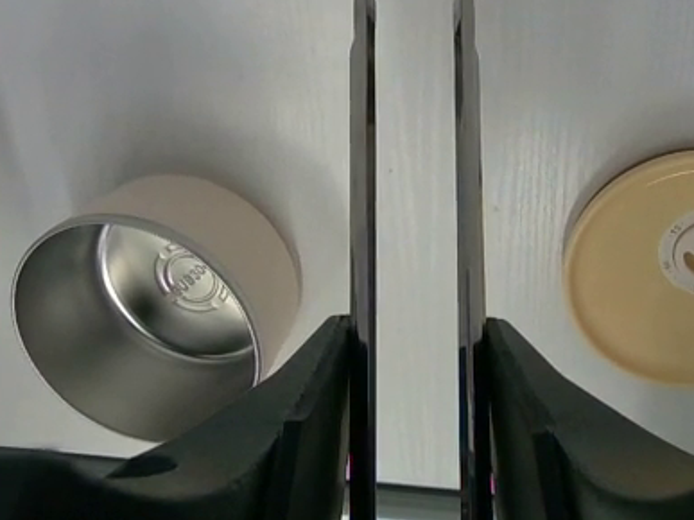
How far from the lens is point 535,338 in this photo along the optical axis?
338 millimetres

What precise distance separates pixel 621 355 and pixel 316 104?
181mm

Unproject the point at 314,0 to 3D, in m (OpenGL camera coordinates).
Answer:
(-0.013, 0.108, -0.291)

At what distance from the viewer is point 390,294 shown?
34.7 cm

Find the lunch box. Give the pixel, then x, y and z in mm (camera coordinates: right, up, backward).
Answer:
(149, 302), at (-103, -22, -384)

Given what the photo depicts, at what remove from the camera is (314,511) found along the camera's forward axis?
0.095m

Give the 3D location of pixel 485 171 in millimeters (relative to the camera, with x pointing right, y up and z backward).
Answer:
(61, 39, -305)

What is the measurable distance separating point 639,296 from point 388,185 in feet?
0.407

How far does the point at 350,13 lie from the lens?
0.950 ft

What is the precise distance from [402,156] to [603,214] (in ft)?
0.300

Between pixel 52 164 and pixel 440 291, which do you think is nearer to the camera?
pixel 440 291

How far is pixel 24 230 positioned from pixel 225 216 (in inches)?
5.14

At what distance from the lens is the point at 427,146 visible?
0.307 metres

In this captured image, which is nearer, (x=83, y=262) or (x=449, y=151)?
(x=449, y=151)

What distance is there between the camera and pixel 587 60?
0.273 meters

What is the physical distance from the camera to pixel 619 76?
0.273 m

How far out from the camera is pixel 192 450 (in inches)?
3.17

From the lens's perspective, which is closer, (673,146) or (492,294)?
(673,146)
